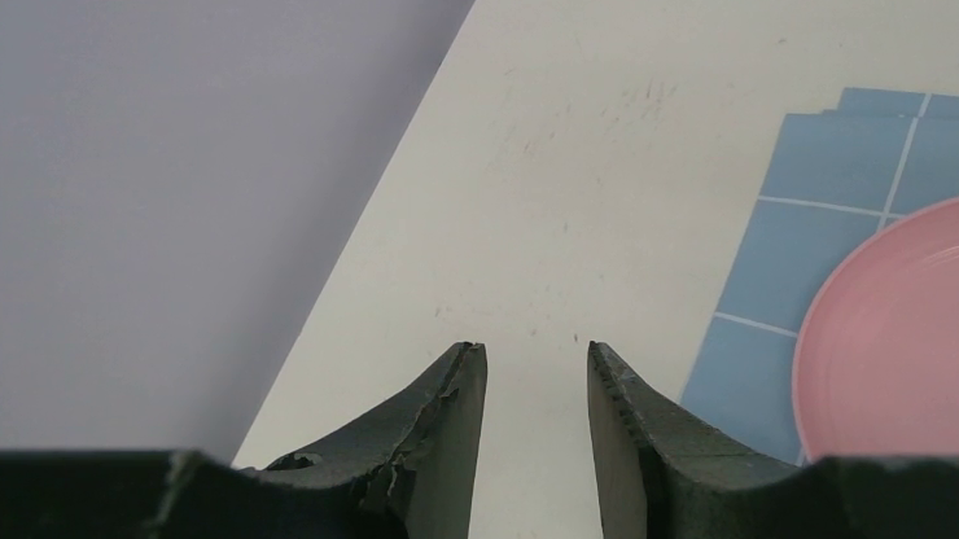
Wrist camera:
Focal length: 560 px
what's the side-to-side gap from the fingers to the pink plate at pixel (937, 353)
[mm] It's 202 millimetres to the right.
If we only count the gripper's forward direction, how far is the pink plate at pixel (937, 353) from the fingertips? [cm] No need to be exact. Close to 7 centimetres.
